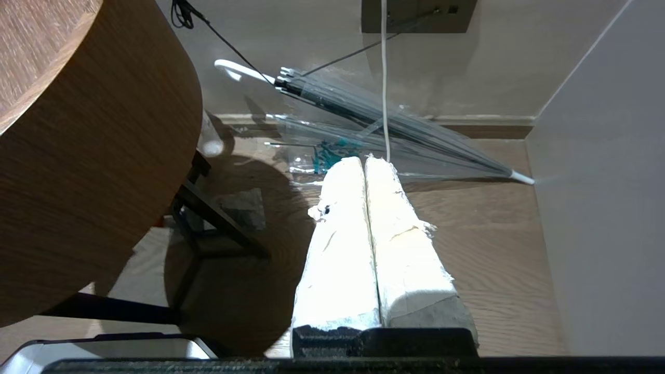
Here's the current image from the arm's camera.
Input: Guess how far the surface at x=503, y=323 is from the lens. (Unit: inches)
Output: 26.6 inches.
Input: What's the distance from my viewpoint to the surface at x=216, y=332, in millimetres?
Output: 709 millimetres.
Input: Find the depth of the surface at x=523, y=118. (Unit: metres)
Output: 0.746 metres.
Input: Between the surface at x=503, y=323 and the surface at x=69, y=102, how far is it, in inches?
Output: 30.2 inches.
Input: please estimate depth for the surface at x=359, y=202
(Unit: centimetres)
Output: 9.7 centimetres.
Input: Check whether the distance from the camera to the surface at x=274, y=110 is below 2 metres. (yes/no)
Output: Yes.
